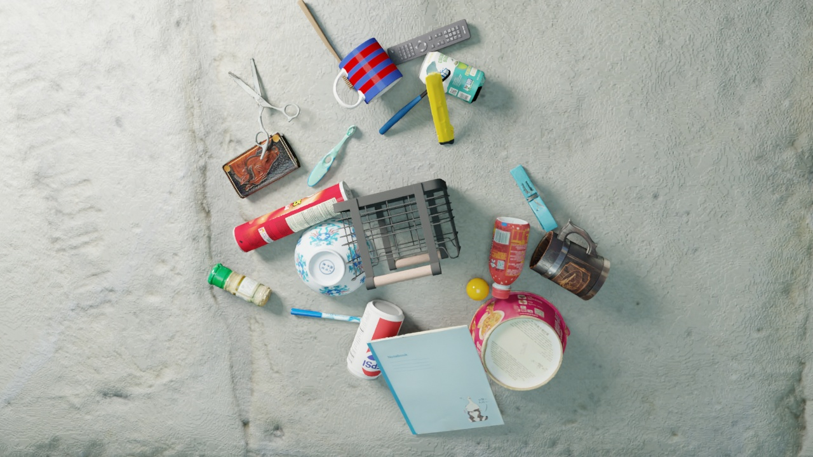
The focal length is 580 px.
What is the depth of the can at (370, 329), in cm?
104.8
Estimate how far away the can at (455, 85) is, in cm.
94.5
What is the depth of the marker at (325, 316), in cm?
107.6
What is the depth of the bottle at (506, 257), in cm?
100.1
